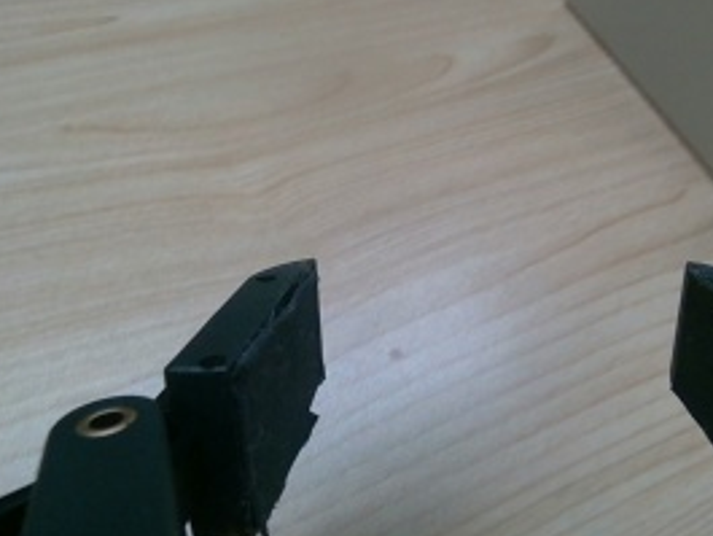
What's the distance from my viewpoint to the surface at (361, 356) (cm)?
16.0 cm.
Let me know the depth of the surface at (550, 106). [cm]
21.9 cm.
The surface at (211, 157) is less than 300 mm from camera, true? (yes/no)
Yes.
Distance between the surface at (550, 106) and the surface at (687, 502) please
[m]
0.148 m.
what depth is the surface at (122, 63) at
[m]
0.224 m.
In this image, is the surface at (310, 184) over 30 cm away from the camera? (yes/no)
No.
